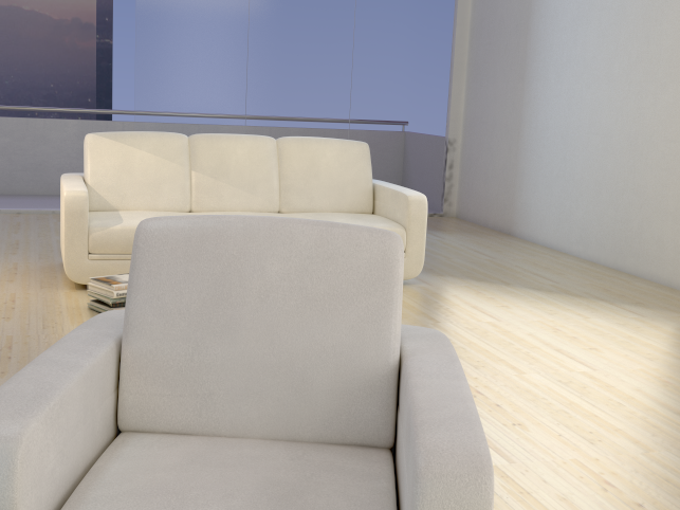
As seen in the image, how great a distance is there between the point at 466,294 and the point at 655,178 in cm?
171

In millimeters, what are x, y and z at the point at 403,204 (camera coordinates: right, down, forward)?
(391, -310, 5803)

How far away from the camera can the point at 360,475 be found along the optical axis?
6.26 feet

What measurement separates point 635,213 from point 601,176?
497mm

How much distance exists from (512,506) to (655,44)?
178 inches

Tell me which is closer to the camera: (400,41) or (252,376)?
(252,376)

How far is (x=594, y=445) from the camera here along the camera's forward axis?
3.24 m

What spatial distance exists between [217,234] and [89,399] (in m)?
0.47

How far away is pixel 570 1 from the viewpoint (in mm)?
7323

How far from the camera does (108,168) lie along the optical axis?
5.71 metres

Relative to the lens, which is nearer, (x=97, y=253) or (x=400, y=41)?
(x=97, y=253)

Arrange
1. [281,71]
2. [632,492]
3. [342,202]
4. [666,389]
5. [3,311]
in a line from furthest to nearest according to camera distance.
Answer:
1. [281,71]
2. [342,202]
3. [3,311]
4. [666,389]
5. [632,492]

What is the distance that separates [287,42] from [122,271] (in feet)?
12.8

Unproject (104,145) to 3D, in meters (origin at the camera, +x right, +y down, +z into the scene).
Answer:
(-1.45, -0.67, 5.74)

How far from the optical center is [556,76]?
7515 mm

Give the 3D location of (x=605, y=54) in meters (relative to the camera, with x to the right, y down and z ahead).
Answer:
(1.93, -1.46, 6.89)

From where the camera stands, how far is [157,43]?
8160 millimetres

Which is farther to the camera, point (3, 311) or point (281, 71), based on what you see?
point (281, 71)

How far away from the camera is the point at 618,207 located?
6745 mm

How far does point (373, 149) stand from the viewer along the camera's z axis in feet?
29.4

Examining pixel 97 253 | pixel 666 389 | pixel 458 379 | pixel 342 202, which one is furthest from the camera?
pixel 342 202

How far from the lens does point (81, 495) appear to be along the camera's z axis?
1752 millimetres

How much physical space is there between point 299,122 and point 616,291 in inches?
147
